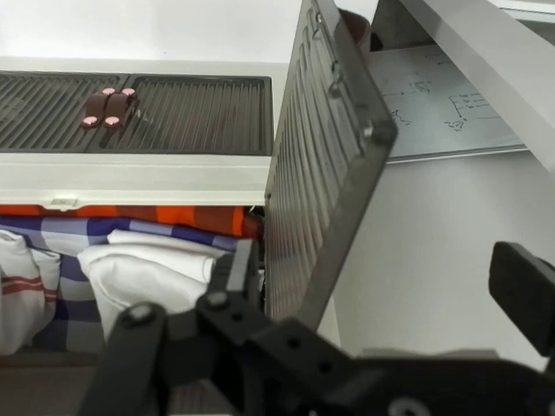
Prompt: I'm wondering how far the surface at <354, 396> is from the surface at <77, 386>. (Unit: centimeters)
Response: 54.5 cm

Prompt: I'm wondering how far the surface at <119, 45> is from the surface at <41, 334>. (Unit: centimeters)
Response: 41.0 cm

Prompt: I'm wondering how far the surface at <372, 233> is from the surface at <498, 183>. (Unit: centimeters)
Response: 32.6 cm

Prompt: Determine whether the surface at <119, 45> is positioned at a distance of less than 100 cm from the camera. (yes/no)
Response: yes

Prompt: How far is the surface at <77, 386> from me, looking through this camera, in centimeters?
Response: 52.2 cm

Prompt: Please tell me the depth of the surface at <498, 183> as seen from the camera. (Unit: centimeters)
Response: 90.1 cm

